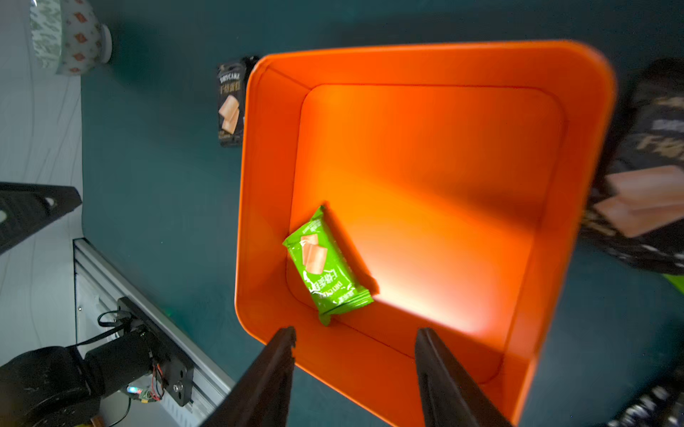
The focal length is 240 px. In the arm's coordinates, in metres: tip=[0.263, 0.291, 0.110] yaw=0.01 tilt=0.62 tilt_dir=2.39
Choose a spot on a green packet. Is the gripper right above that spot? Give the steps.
Green packet: at (338, 294)
Going straight down, the gripper lands at: (404, 276)
Error right in the picture ≈ -0.049 m
Error up in the picture ≈ -0.017 m
Picture right, in the arm's axes = (cos(yaw), sin(yaw)) = (cos(0.01), sin(0.01)) = (1.000, 0.010)
Picture up, in the arm's axes = (-sin(yaw), cos(yaw)) = (-0.010, 1.000)
Move = error right × picture right + error up × picture up = -0.049 × (1.000, 0.010) + (-0.017) × (-0.010, 1.000) = (-0.049, -0.017) m
Target = tip + move = (0.263, 0.291) + (-0.049, -0.017) = (0.214, 0.274) m
Length of the move = √((-0.049)² + (-0.017)²) = 0.052 m
Lined up (within 0.02 m)? 0.052 ≥ 0.02, so no
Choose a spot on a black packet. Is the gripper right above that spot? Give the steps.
Black packet: at (233, 73)
Going straight down, the gripper lands at: (404, 276)
Error right in the picture ≈ -0.156 m
Error up in the picture ≈ 0.163 m
Picture right, in the arm's axes = (cos(yaw), sin(yaw)) = (cos(0.01), sin(0.01)) = (1.000, 0.010)
Picture up, in the arm's axes = (-sin(yaw), cos(yaw)) = (-0.010, 1.000)
Move = error right × picture right + error up × picture up = -0.156 × (1.000, 0.010) + 0.163 × (-0.010, 1.000) = (-0.158, 0.161) m
Target = tip + move = (0.263, 0.291) + (-0.158, 0.161) = (0.105, 0.452) m
Length of the move = √((-0.158)² + 0.161²) = 0.226 m
Lined up (within 0.02 m)? 0.226 ≥ 0.02, so no
